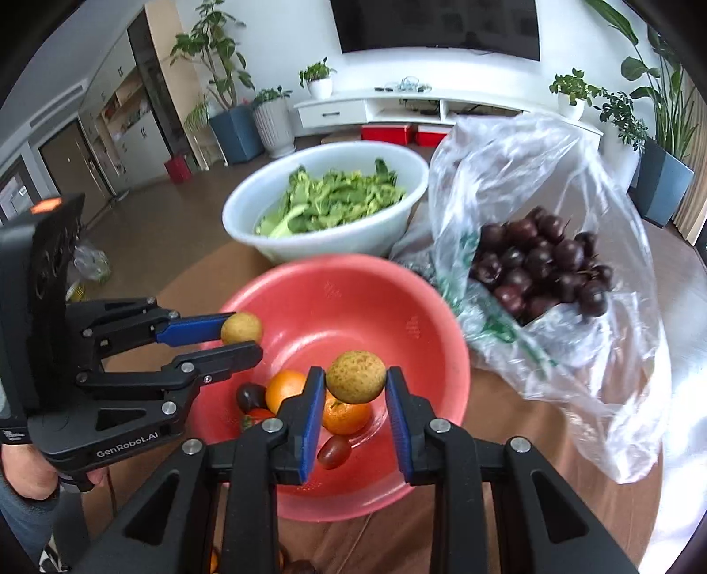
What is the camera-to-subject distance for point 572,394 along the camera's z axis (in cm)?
14.0

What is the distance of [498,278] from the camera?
20.9 cm

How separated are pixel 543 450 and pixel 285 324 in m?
0.244

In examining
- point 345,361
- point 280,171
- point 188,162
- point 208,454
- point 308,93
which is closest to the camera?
point 208,454

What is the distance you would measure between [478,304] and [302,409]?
141 mm

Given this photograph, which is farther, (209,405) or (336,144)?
(336,144)

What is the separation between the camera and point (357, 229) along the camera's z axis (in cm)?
20.9

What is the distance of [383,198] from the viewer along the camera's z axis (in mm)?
285

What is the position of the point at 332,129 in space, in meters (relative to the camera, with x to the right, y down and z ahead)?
(-0.180, -1.474, 1.902)

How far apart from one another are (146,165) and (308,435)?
417.4cm

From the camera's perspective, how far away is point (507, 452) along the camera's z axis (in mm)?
61

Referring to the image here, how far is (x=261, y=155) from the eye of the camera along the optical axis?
209.2 centimetres

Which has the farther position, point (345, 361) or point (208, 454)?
point (345, 361)

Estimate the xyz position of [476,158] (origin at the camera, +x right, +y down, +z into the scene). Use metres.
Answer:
(0.094, -0.115, 0.172)

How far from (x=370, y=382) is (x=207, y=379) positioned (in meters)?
0.081

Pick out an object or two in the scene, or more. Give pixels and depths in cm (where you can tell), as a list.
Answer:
- clear plastic bag (588, 353)
- basin (398, 283): 20.1 cm

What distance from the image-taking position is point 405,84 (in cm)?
134.5

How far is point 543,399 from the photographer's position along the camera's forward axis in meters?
0.151
